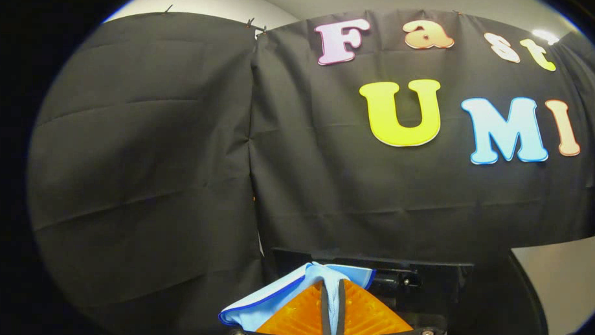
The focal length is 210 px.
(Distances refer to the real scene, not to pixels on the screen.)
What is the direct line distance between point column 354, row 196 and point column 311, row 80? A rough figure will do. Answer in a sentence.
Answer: It comes to 24in.
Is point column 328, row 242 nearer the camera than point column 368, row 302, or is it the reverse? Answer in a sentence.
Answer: Point column 368, row 302 is in front.
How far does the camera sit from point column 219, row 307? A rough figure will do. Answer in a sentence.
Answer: Its depth is about 25in.
